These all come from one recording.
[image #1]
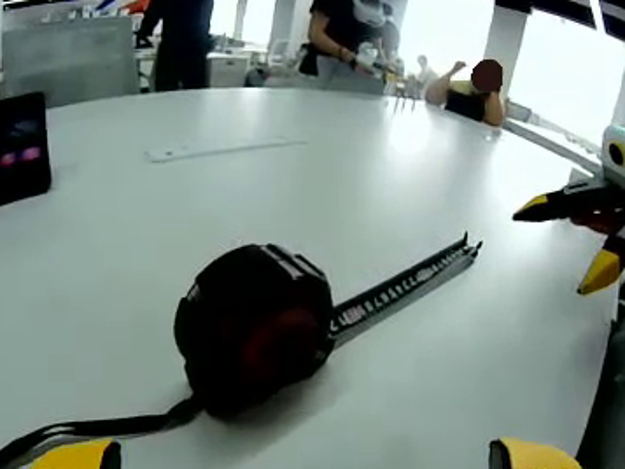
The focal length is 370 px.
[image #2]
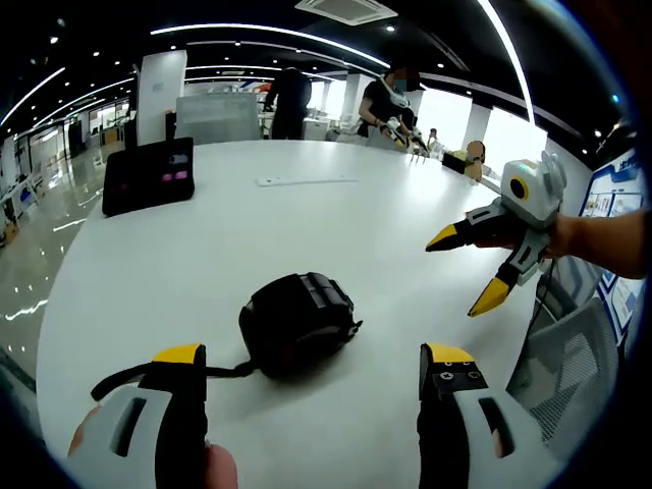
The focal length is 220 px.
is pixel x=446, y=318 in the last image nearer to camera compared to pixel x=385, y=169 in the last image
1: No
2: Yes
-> 2: Yes
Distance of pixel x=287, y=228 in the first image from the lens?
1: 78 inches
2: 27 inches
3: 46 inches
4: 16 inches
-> 4: 16 inches
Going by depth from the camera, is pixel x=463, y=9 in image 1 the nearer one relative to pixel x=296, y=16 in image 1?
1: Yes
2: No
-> 1: Yes
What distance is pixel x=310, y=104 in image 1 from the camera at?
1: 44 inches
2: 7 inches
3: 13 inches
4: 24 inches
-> 1: 44 inches
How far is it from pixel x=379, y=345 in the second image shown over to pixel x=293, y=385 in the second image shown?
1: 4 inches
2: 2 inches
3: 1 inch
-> 1: 4 inches
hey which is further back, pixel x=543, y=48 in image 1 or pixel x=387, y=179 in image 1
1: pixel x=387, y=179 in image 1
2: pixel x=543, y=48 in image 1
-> 2: pixel x=543, y=48 in image 1
